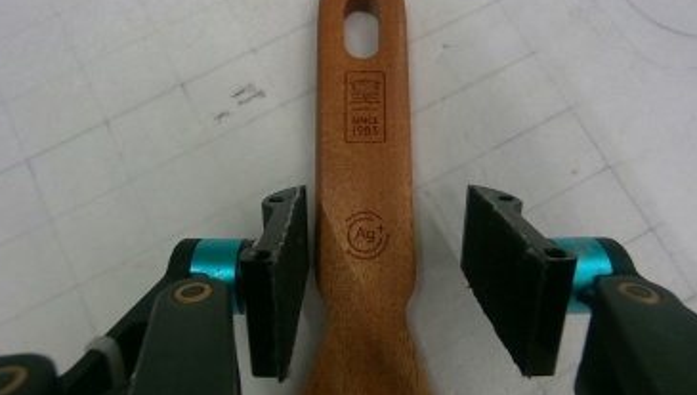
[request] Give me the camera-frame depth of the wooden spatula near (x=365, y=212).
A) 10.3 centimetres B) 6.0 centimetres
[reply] A) 10.3 centimetres
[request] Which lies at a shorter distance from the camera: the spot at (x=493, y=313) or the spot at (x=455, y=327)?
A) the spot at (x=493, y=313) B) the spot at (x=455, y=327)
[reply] A) the spot at (x=493, y=313)
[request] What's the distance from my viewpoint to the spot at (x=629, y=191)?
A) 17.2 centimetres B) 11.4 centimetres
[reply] B) 11.4 centimetres
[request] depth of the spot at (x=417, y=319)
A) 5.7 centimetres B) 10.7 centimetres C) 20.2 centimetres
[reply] B) 10.7 centimetres
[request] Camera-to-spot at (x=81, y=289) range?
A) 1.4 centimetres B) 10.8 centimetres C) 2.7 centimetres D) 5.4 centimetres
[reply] B) 10.8 centimetres
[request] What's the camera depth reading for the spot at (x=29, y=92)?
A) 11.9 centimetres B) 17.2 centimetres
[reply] A) 11.9 centimetres
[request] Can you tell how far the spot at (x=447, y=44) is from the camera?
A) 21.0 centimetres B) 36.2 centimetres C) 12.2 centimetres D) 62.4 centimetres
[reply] C) 12.2 centimetres
